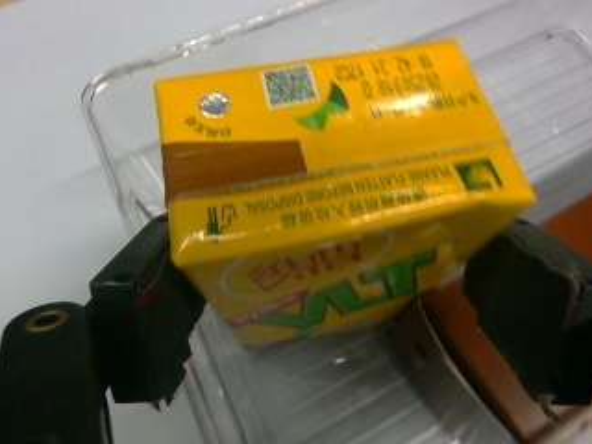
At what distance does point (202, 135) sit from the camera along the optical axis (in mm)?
73

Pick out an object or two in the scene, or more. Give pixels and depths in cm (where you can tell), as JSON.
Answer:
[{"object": "yellow drink carton", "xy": [328, 189], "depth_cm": 6.9}, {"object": "clear plastic bin", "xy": [121, 102]}]

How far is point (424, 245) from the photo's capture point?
0.258 feet

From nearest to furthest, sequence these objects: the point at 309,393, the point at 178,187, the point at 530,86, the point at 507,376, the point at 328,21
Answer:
the point at 178,187 → the point at 507,376 → the point at 309,393 → the point at 530,86 → the point at 328,21

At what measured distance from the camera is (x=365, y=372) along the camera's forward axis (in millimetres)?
161

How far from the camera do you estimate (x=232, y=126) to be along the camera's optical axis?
0.073 metres

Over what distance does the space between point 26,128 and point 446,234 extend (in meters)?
0.232

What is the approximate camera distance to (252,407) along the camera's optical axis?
15.7 centimetres

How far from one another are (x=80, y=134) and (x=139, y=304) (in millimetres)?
186

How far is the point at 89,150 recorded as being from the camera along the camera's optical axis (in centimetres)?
21.0

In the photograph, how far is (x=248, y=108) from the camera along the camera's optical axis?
7.5cm

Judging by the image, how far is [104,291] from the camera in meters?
0.064

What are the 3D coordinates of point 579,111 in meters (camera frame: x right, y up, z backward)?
(0.154, 0.060, -0.214)

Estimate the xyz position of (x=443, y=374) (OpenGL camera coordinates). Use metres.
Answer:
(0.043, -0.045, -0.117)

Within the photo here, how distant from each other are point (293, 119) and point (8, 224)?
0.604ft

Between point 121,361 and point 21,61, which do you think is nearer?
point 121,361

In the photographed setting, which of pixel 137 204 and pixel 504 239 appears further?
pixel 137 204

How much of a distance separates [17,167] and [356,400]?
201 mm
